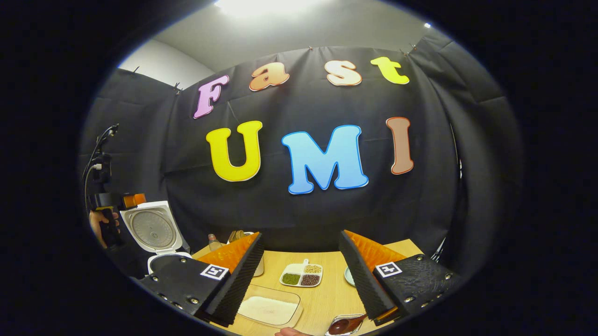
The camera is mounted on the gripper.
Need depth of the spot at pixel (226, 262) from the camera. Around 3.1 inches.
Guess how far the spot at pixel (424, 195) is from the lens. Around 21.7 inches.
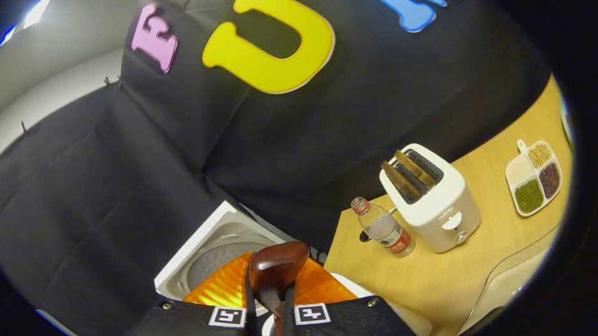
Need depth of the spot at pixel (124, 206) from the camera. Around 25.1 inches.
Guess how far the spot at pixel (309, 84) is from the lens. Around 17.0 inches.
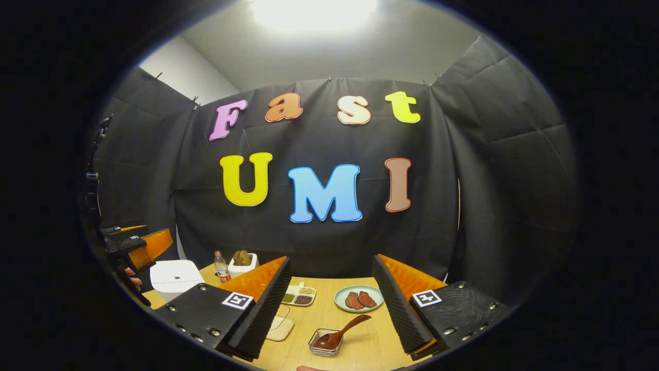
Need depth of the spot at pixel (192, 188) from the camera. Around 29.4 inches.
Guess how far the spot at pixel (381, 308) is from the lens. Around 16.8 inches.
